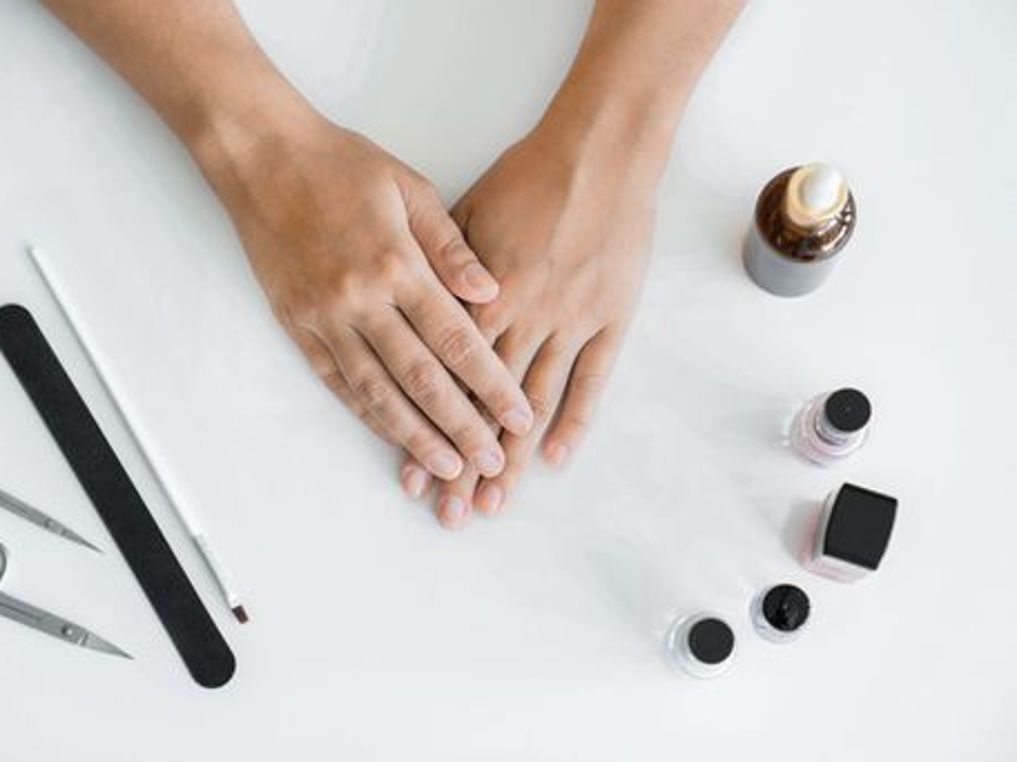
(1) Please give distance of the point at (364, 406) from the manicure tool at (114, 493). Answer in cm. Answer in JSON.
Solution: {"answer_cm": 10.7}
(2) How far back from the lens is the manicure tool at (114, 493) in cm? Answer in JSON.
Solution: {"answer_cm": 76.9}
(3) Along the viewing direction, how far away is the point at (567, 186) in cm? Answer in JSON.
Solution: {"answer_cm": 77.3}
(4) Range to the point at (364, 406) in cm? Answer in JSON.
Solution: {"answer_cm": 77.3}
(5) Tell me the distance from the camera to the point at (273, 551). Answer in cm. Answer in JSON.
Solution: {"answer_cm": 76.4}
